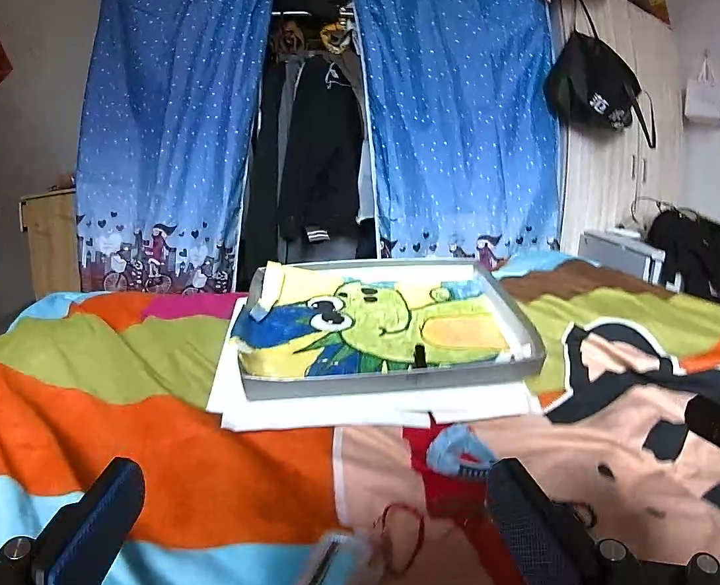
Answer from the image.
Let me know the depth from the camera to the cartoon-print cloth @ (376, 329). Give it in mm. 521
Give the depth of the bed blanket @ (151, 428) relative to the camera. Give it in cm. 35.5
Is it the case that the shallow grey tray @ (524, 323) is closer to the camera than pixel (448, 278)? Yep
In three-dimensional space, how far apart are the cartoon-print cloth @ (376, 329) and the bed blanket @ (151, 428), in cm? 29.8
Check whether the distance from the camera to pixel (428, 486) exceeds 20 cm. Yep
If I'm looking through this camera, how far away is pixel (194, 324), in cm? 55.5
